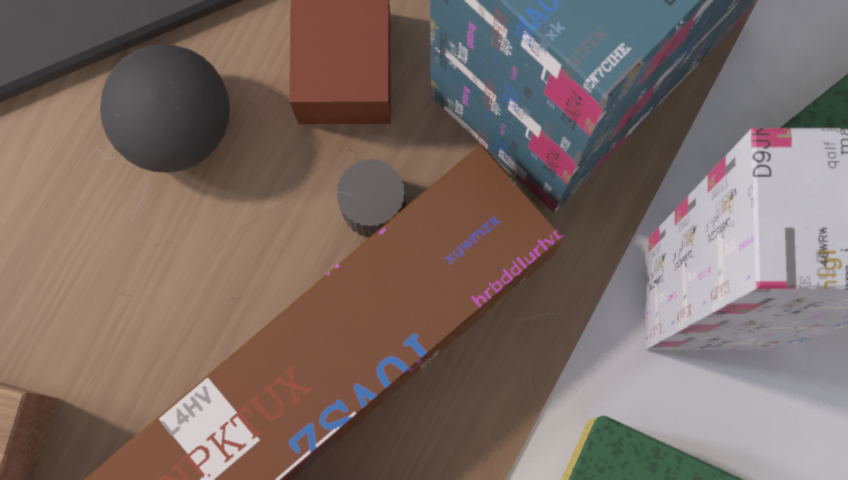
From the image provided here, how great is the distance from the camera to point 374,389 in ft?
1.581

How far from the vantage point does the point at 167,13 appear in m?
0.529

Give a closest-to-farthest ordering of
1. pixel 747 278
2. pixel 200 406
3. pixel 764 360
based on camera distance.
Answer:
1. pixel 747 278
2. pixel 200 406
3. pixel 764 360

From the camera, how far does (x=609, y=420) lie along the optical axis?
48.6 cm

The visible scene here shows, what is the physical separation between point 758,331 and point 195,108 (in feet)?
0.626

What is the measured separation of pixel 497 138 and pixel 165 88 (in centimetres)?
10.8

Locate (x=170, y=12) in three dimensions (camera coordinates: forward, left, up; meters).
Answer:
(0.529, 0.087, 0.078)

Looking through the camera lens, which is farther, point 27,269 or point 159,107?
point 27,269

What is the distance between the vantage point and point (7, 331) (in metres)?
0.524

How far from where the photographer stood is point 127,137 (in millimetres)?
498

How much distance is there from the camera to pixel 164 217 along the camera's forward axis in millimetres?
530

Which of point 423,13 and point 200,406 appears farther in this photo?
point 423,13

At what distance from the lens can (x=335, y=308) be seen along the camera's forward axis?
48.6cm

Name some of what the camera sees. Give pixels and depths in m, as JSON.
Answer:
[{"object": "ball", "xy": [164, 108], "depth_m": 0.492}, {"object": "block", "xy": [340, 61], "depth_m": 0.503}]

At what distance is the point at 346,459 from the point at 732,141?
6.78 inches

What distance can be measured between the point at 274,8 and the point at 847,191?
0.837 feet

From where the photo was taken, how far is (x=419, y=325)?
485 millimetres

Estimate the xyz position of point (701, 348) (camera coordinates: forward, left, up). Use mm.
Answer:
(515, -93, -36)
